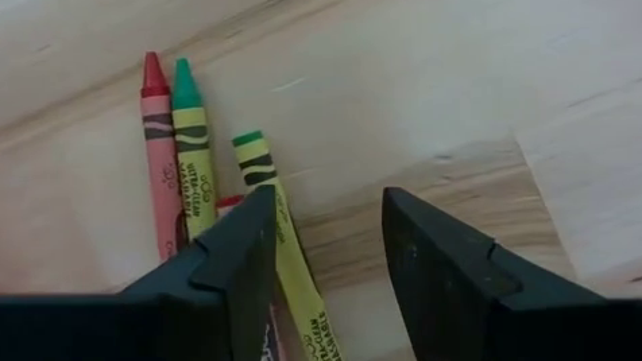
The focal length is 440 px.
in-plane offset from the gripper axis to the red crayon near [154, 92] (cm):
left by 4.7 and up by 2.5
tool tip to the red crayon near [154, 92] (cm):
5.5
